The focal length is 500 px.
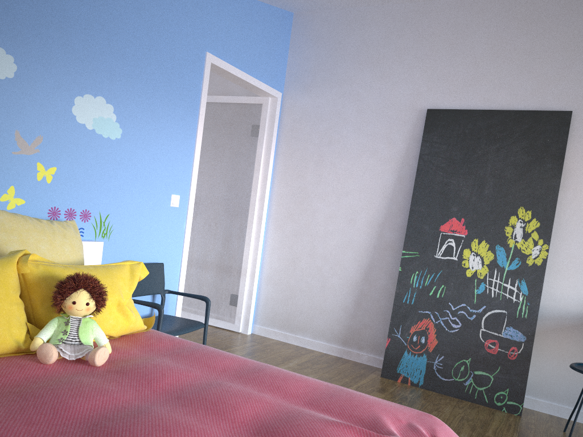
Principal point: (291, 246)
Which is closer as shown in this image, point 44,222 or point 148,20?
point 44,222

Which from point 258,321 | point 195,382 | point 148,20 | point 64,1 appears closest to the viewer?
point 195,382

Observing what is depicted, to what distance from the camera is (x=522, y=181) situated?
340cm

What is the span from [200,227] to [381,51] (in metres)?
2.17

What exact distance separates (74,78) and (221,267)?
7.40 feet

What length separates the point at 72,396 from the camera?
150 cm

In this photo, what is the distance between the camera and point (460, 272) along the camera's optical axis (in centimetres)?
352

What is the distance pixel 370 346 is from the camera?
3.99 metres

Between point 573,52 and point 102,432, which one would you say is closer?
point 102,432

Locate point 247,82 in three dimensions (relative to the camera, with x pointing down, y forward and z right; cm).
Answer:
(-127, 392, -34)

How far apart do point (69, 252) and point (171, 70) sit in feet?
4.80

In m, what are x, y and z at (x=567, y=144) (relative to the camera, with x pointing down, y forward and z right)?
(-0.67, 3.35, 1.83)

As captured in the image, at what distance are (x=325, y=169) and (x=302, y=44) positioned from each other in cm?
111

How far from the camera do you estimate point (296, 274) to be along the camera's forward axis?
431 centimetres

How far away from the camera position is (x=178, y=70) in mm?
3258

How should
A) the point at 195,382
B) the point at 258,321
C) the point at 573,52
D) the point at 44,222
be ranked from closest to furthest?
the point at 195,382 < the point at 44,222 < the point at 573,52 < the point at 258,321

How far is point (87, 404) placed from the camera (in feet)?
4.82

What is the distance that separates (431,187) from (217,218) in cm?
191

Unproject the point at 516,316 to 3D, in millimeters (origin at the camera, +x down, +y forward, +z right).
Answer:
(465, 3329, 1487)

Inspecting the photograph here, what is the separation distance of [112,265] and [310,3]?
2.76m

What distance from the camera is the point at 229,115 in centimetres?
451

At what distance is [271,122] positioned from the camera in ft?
14.2

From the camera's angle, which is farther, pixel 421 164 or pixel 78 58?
pixel 421 164
